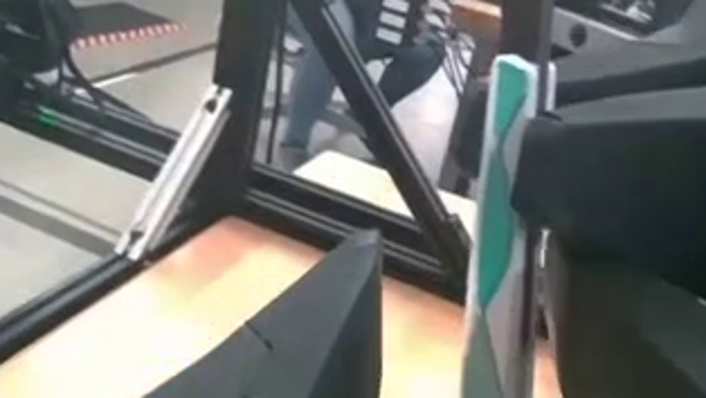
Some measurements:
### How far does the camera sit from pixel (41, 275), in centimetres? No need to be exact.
153 centimetres

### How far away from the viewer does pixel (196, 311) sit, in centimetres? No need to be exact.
49 centimetres

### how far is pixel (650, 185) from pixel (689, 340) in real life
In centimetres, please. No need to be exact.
2 centimetres

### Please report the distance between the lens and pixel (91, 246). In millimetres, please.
1635 millimetres

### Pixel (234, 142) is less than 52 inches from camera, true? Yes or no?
yes

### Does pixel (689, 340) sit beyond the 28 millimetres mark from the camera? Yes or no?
yes

